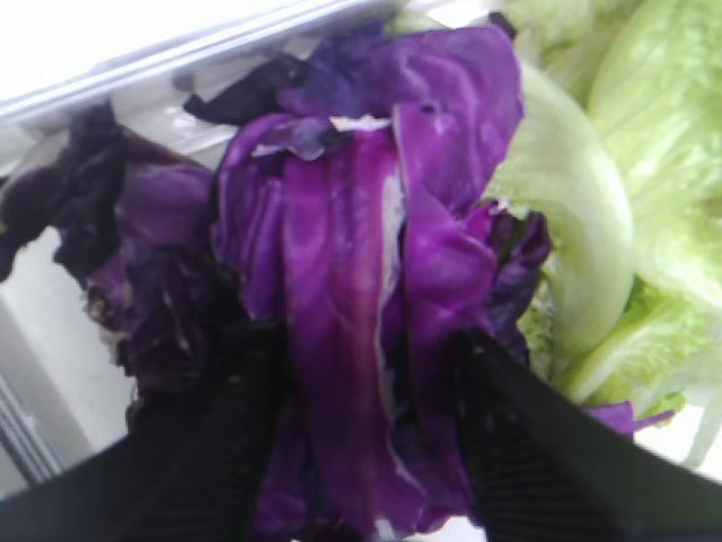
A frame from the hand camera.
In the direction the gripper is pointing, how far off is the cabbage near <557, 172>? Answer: roughly 0.9 centimeters
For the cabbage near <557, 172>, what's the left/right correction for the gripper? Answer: right: 4.0 centimeters
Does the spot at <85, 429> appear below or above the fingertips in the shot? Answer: below
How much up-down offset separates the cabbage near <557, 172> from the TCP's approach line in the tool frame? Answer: up: 4.2 centimeters
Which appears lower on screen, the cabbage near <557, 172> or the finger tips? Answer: the finger tips
